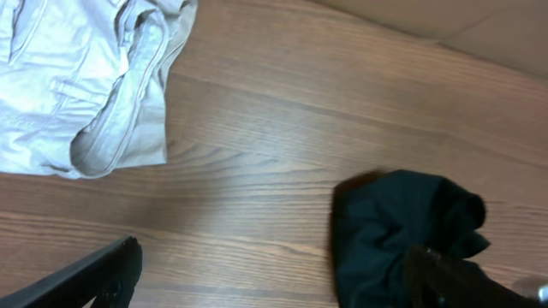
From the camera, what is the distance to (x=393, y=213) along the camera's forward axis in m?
0.40

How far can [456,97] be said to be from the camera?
19.86 inches

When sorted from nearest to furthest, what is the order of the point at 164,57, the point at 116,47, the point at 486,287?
1. the point at 486,287
2. the point at 116,47
3. the point at 164,57

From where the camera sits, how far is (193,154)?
0.39 meters

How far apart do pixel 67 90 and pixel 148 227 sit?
19.2 cm

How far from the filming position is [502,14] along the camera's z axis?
1.335 ft

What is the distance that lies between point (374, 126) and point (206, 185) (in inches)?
11.17

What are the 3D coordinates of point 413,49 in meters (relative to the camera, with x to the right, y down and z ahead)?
(0.244, -0.185, 0.484)

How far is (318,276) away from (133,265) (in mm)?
385

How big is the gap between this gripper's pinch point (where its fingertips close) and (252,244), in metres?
0.32

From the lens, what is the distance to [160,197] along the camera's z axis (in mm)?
373

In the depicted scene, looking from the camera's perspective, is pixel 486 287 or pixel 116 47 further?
pixel 116 47

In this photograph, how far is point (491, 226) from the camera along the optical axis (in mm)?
517

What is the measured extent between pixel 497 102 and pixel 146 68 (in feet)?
2.02

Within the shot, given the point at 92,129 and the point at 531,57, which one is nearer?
the point at 92,129

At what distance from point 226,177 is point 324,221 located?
0.547 feet

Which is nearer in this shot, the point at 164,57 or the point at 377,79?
the point at 164,57

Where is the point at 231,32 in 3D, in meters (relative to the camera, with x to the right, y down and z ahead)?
(-0.063, -0.179, 0.404)

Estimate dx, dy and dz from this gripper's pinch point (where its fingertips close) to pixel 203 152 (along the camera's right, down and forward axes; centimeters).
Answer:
(-9.9, -3.6, 29.3)

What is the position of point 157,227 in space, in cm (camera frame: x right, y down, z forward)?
(-15.8, 9.7, 37.1)

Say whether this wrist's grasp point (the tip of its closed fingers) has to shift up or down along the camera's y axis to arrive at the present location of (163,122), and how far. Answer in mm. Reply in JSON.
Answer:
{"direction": "up", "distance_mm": 75}

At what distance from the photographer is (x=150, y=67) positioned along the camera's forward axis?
0.34 meters

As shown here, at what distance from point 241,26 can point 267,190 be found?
0.799ft

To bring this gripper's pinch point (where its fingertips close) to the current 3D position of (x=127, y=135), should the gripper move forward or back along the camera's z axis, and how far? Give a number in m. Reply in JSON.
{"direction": "forward", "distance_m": 0.243}

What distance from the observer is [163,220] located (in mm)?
373

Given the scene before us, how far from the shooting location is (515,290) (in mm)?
526

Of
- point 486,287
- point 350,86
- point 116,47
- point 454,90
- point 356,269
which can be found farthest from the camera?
point 454,90
